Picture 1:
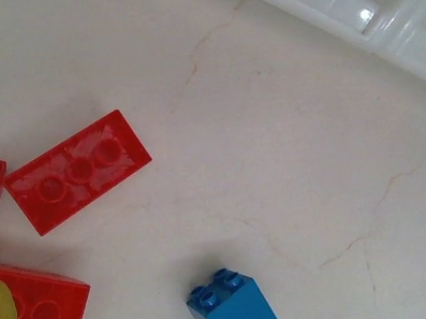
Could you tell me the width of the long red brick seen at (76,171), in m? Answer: 0.031
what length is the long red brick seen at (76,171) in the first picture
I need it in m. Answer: 0.063
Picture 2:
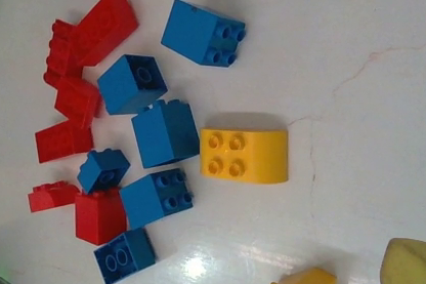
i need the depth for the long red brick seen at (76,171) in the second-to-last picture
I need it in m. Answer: 0.203
